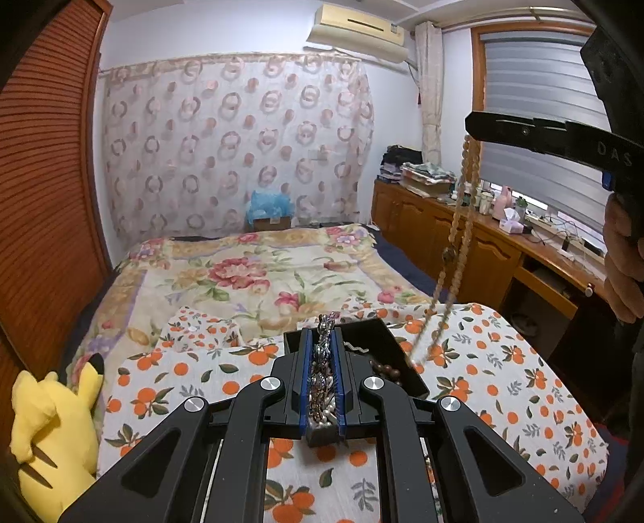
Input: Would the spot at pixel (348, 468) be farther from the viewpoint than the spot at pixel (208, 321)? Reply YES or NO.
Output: NO
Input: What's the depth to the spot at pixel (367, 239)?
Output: 1.41m
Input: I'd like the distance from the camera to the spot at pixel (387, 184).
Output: 2.05m
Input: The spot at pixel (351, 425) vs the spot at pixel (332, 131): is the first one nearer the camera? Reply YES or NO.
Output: YES
